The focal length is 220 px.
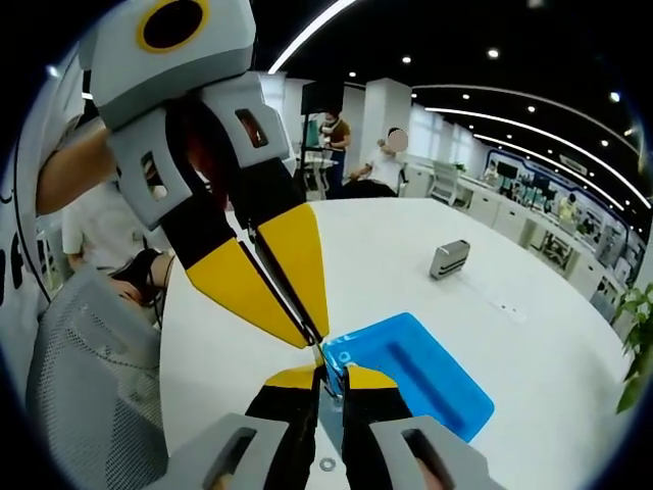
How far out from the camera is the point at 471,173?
4.917m

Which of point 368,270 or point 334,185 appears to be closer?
point 368,270

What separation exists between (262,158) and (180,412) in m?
0.267

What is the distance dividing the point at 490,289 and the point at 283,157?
52.3 centimetres

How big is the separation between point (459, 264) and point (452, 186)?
2.508 meters

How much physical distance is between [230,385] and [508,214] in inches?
111.92

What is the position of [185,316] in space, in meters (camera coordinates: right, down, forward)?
(-0.227, 0.092, 0.275)

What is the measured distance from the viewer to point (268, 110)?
3.00 inches

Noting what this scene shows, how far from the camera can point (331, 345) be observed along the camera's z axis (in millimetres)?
210

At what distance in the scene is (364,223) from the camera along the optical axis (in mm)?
652

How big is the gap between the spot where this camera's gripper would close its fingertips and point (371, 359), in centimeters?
15.1

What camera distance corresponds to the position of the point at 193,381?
0.192m

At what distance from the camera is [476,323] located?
1.023 ft

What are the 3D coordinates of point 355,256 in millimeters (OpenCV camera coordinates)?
(57, -4, 473)

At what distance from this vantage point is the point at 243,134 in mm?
71

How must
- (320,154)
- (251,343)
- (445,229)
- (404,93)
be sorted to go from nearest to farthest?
(251,343), (445,229), (320,154), (404,93)

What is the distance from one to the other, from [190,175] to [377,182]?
2256 millimetres

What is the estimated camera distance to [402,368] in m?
0.240

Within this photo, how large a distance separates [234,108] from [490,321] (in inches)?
18.20

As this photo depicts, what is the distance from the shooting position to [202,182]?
6.8 centimetres

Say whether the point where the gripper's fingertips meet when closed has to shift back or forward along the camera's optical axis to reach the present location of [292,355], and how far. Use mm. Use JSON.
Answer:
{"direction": "forward", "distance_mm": 126}

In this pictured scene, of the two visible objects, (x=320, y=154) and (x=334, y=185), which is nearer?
(x=320, y=154)

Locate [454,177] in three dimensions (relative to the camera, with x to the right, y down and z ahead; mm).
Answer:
(1612, -1050, 2299)

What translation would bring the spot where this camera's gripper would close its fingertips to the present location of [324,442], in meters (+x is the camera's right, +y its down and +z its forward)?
(-0.009, 0.124, 0.033)

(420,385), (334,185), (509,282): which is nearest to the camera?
(420,385)

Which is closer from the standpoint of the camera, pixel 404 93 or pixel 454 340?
pixel 454 340

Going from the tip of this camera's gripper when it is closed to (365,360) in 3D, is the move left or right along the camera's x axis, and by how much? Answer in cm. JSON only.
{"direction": "right", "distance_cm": 4.2}
